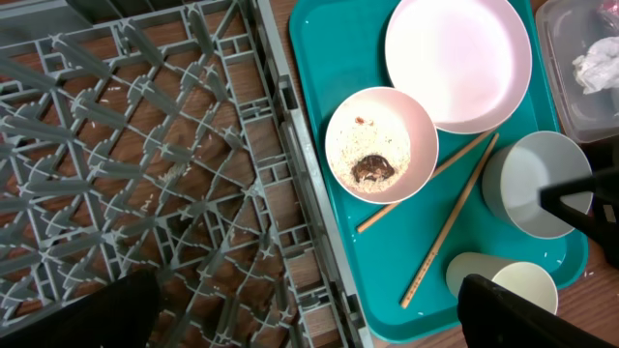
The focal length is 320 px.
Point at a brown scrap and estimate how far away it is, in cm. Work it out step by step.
Pixel: (372, 171)
Edges: (351, 169), (390, 167)
Span in pixels = √((390 - 351)² + (169 - 167)²) = 39 px
Physical span ≈ 4.4 cm
Depth = focal length × physical span / span in pixels = 320 × 4.4 / 39 = 36.1 cm
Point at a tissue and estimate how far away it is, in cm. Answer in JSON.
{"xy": [595, 66], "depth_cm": 39.4}
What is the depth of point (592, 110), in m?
0.403
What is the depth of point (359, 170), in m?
0.341
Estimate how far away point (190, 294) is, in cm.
32.5
